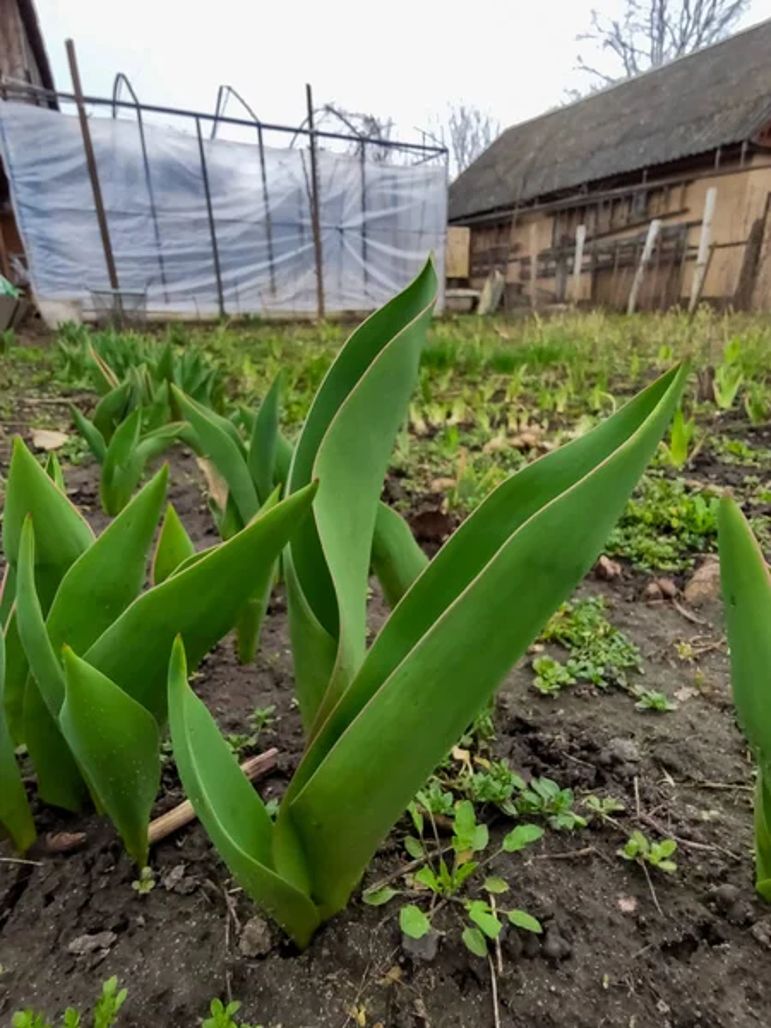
the wooden stake at pixel <187, 809> width, estimated (mm): 7
distance camera to the small weed at pixel <458, 883> (mm): 264
the small weed at pixel <458, 883> span across (mm): 54
more remote of the tulip leaf at pixel <465, 636> and the wooden stake at pixel <187, 809>: wooden stake
